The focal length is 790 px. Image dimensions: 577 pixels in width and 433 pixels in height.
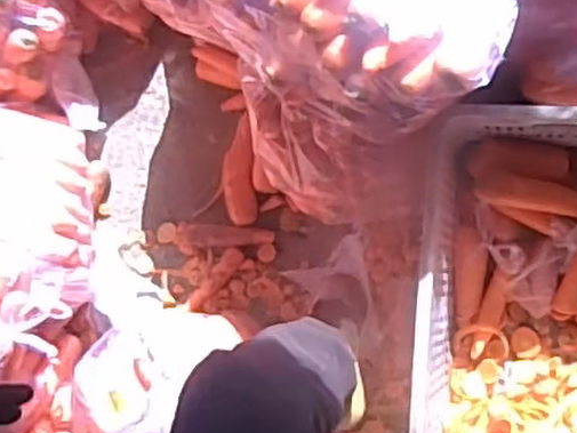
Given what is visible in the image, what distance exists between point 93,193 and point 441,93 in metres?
0.751

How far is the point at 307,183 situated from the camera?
1104mm

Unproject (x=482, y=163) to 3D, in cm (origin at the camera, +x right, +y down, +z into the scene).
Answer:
(28.6, -7.7, 113.0)

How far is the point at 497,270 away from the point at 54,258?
68.5 cm

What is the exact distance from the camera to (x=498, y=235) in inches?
45.46

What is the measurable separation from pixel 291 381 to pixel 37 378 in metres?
0.729

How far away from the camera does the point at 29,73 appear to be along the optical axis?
4.602ft

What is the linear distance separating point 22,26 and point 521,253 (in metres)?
0.868

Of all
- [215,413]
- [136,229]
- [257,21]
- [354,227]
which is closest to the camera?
[215,413]

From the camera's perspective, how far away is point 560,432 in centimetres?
113.6

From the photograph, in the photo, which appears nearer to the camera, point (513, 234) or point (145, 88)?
point (513, 234)

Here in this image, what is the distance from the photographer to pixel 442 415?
121.5 cm

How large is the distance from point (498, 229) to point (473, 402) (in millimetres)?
287

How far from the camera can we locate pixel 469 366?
1.217 m

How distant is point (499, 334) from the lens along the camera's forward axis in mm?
1201

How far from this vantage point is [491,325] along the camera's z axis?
3.943 ft

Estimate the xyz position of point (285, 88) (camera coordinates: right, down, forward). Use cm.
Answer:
(-0.1, -15.7, 99.2)

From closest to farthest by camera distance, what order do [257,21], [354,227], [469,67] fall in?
[469,67] < [257,21] < [354,227]

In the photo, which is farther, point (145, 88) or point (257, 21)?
point (145, 88)

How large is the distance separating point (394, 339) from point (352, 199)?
286 millimetres

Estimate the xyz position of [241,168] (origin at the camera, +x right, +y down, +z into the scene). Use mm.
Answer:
(-75, -80, 1372)

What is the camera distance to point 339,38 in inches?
34.71
